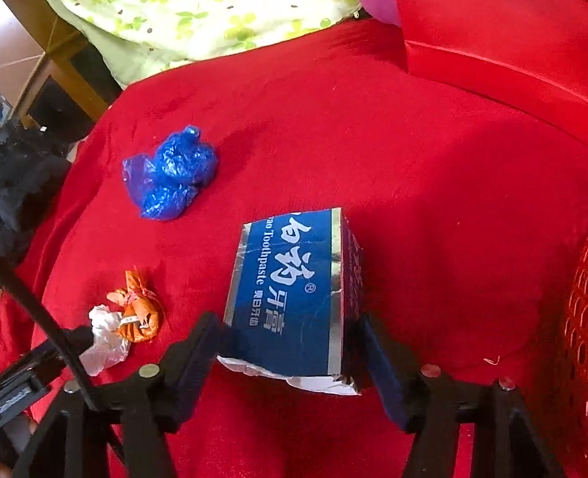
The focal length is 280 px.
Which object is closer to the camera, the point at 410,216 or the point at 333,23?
the point at 410,216

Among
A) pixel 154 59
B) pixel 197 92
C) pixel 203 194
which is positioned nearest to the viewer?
pixel 203 194

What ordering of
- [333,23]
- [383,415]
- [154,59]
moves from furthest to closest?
[154,59] > [333,23] > [383,415]

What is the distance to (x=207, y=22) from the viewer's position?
0.571m

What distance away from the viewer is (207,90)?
0.468m

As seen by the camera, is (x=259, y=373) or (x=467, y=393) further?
(x=259, y=373)

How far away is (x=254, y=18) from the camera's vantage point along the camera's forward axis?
1.807ft

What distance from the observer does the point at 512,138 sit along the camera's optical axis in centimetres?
15.9

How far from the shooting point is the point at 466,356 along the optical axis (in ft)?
0.372

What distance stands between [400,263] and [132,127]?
2.012ft

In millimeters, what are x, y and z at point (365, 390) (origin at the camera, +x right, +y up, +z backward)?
(37, -78, -125)

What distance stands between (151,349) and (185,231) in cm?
11.9

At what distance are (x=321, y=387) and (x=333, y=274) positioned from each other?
1.96 inches

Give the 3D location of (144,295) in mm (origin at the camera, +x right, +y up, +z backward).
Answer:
(-134, -51, -219)

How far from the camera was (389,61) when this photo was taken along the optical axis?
0.885ft

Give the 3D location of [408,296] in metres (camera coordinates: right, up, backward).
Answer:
(0.064, -0.032, -0.144)

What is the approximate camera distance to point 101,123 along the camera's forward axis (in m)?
0.518

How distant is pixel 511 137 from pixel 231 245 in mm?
247

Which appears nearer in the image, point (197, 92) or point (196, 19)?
point (197, 92)

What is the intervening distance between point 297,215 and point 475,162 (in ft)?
0.454

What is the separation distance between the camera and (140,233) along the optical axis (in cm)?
30.3

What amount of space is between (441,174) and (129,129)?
0.615 metres

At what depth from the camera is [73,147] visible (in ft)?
2.448
